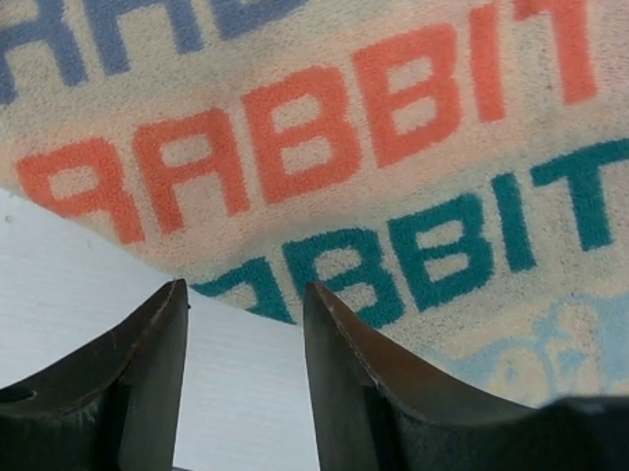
**Question:** what's the forward distance to the cloth located at (402, 99) from the fingertips along the approach axis
[m] A rough figure will do. Tell me briefly.
**Answer:** Estimated 0.08 metres.

**Question:** Left or right of the claw is the cloth located at (402, 99)? Tell me briefly.
**Answer:** right

